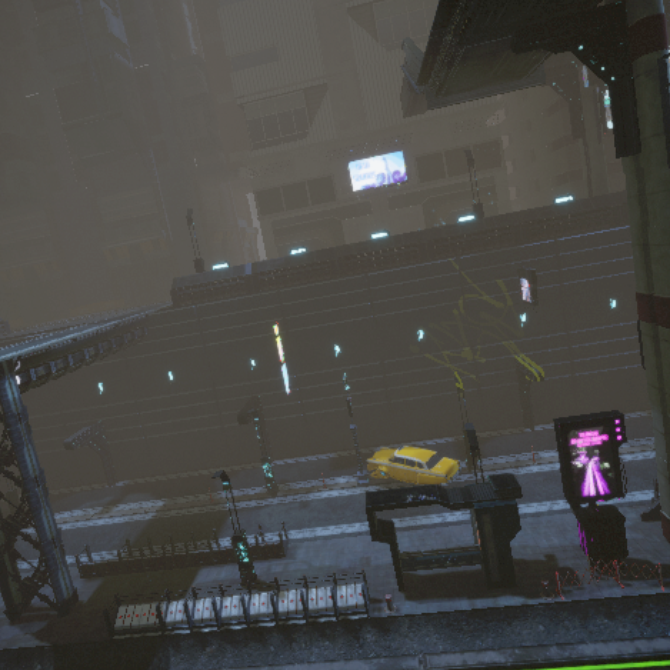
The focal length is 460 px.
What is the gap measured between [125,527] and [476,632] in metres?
20.6

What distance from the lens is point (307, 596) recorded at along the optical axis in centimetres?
1907

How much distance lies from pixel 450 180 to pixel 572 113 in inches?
516

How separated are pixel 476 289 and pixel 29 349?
2506cm

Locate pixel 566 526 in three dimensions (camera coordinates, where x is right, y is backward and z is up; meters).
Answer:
(10.24, -21.25, -8.41)

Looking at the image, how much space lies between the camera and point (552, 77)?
98.4ft

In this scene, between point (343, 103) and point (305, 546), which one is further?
point (343, 103)

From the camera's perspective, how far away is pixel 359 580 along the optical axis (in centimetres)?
2027

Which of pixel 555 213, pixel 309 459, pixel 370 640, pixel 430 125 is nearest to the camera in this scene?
pixel 370 640

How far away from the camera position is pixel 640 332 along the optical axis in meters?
18.7

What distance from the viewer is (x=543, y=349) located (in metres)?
30.4

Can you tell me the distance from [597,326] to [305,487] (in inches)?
835

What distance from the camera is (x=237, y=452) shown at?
33.6m

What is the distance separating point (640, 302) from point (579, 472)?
6799mm

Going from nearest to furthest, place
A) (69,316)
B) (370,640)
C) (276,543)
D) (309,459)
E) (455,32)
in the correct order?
(455,32) < (370,640) < (276,543) < (309,459) < (69,316)

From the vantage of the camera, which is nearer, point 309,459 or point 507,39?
point 507,39

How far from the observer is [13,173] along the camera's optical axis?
4213 centimetres

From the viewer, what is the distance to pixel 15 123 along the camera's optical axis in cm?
4310

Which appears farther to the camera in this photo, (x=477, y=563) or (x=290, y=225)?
(x=290, y=225)

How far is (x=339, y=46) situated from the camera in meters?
41.0

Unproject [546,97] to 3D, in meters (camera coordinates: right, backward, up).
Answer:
(18.34, -38.92, 20.72)

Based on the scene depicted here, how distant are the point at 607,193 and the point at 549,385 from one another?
1344 centimetres

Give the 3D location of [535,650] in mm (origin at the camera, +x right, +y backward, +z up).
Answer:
(6637, -16217, -10448)
